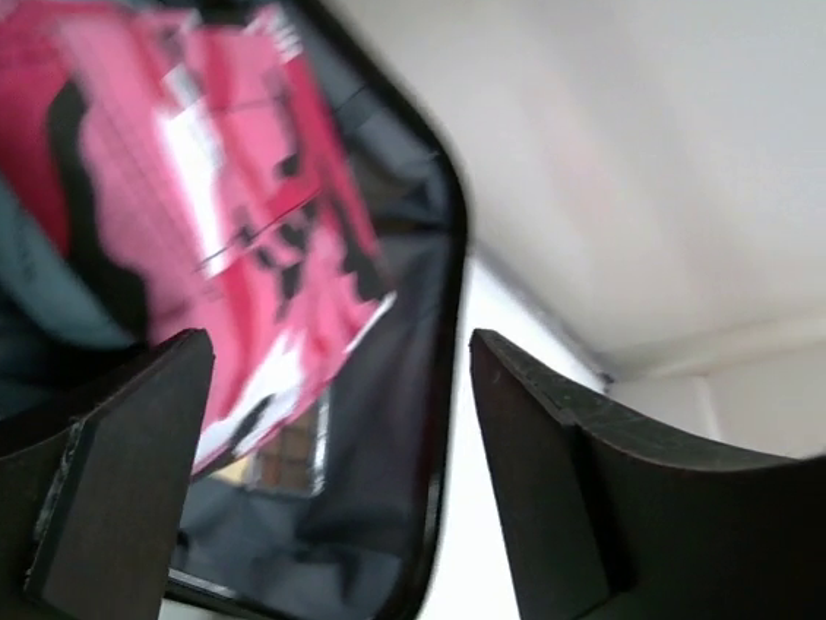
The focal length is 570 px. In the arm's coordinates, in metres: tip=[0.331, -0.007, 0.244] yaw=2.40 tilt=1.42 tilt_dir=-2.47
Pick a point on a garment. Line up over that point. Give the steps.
Garment: pixel (228, 168)
Going straight down, the gripper lands at: (29, 447)
Gap right in the picture ≈ 0.024 m
Gap up in the picture ≈ 0.125 m
Picture right, in the arm's axes = (cos(yaw), sin(yaw)) = (cos(2.40), sin(2.40)) = (-0.737, 0.675)
Picture up, in the arm's axes = (-sin(yaw), cos(yaw)) = (-0.675, -0.737)
Move = gap right * picture right + gap up * picture up = 0.024 * (-0.737, 0.675) + 0.125 * (-0.675, -0.737) = (-0.102, -0.076) m
Goal = tip + move = (0.331, -0.007) + (-0.102, -0.076) = (0.229, -0.083) m
Distance to move = sqrt((-0.102)^2 + (-0.076)^2) = 0.127 m
Lined up before the move (within 0.02 m)? 0.127 >= 0.02, so no
